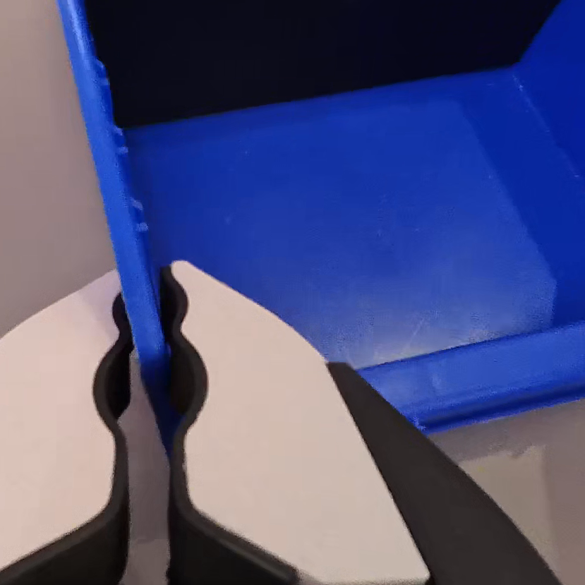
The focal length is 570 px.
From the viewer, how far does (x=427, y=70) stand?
270 millimetres

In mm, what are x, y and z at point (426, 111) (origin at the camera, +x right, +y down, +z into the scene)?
(52, -77, 268)

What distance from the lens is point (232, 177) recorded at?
9.17 inches

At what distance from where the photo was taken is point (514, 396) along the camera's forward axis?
0.515 feet

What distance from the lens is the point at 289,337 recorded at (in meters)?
0.103

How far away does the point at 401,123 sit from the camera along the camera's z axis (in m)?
0.263

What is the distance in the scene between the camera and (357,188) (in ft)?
0.800

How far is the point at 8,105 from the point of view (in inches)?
9.01

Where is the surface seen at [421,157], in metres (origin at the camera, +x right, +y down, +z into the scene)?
(0.048, -0.055, 0.257)

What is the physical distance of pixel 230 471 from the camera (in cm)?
7.5

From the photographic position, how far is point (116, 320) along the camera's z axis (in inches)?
3.98

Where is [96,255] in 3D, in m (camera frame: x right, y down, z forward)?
(-0.077, -0.014, 0.209)
